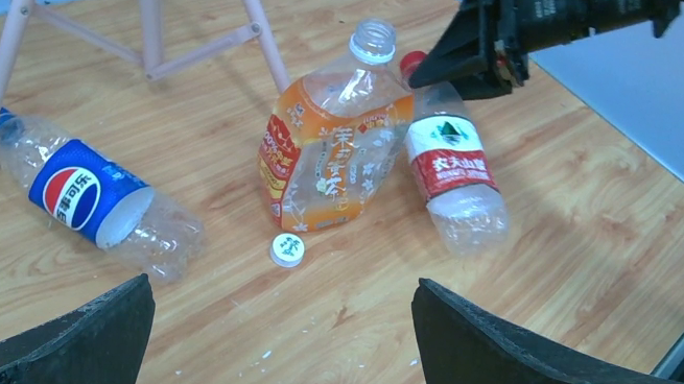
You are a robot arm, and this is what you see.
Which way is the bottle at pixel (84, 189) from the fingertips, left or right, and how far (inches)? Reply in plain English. For the bottle at pixel (84, 189): 6.3 inches to the left.
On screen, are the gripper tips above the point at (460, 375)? Yes.
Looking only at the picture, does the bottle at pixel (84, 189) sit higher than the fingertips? Yes.
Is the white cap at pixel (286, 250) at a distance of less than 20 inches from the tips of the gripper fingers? yes
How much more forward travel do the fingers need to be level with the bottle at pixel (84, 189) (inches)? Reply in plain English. Approx. 6.7 inches.
